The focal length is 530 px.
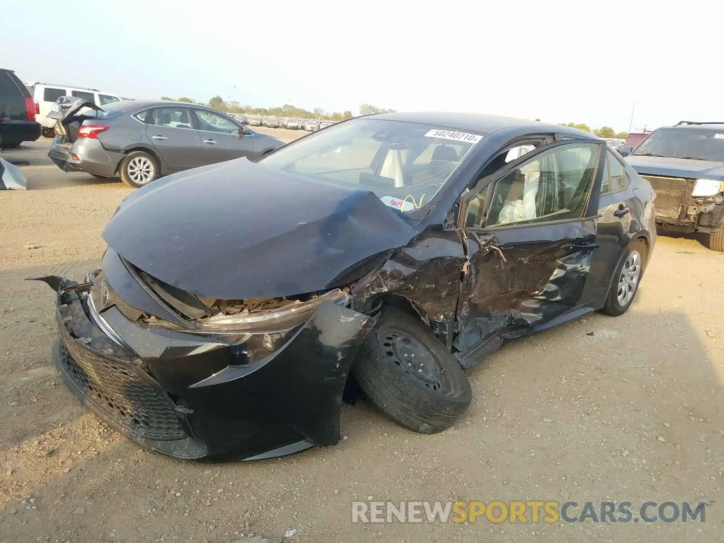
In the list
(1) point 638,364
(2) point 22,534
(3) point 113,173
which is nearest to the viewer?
(2) point 22,534

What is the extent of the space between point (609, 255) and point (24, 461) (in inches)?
158

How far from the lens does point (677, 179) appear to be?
287 inches

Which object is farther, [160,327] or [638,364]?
[638,364]

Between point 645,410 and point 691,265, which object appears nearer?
point 645,410

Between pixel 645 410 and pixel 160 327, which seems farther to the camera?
pixel 645 410

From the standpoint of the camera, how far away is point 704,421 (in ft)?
10.7

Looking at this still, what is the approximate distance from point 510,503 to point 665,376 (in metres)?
2.01

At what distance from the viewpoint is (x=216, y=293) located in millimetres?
2201

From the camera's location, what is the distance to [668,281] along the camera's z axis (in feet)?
19.8

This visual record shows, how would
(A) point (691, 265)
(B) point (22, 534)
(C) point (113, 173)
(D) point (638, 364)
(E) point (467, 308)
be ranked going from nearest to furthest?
1. (B) point (22, 534)
2. (E) point (467, 308)
3. (D) point (638, 364)
4. (A) point (691, 265)
5. (C) point (113, 173)

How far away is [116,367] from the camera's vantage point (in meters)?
2.26

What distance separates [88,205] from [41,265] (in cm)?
289

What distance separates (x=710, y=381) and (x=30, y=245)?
6137mm

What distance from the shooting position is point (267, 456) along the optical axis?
2.42m

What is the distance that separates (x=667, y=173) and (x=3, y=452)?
26.3 ft

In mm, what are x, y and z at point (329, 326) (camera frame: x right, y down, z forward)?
(-133, 226, 2189)

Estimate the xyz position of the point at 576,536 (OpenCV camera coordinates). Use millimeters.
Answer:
(934, 1154, 2312)

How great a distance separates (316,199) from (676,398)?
2720 millimetres

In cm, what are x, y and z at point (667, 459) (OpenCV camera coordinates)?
(166, 102, 289)

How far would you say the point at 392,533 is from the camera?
222 centimetres

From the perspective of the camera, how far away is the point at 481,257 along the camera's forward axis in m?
3.04

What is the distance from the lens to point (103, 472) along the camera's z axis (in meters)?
2.37
